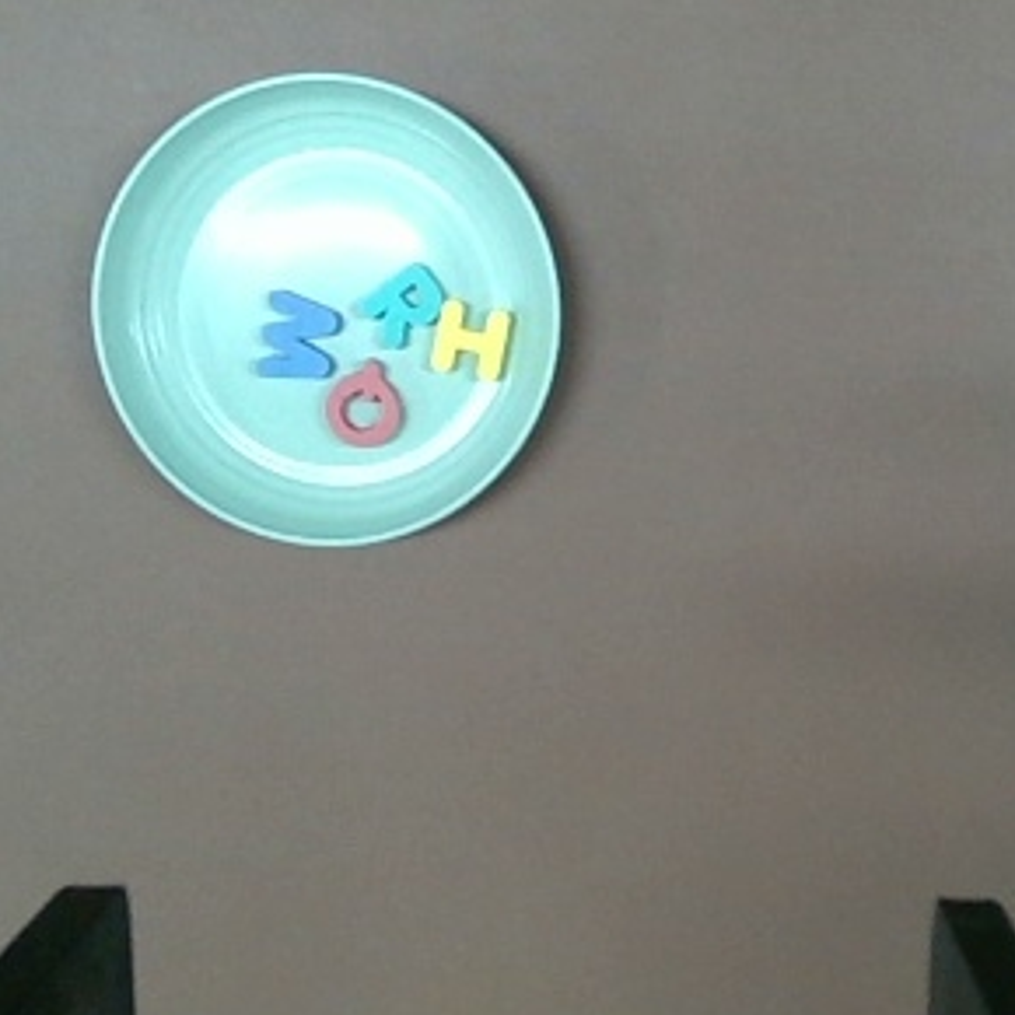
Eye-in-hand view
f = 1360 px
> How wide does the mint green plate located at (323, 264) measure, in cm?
Approx. 19.8cm.
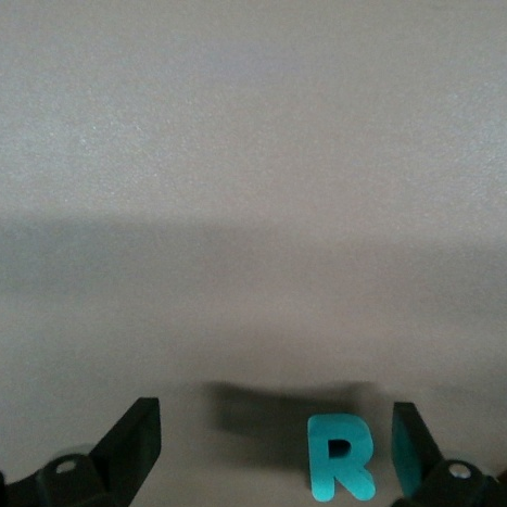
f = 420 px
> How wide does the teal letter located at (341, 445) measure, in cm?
Approx. 2.4cm.
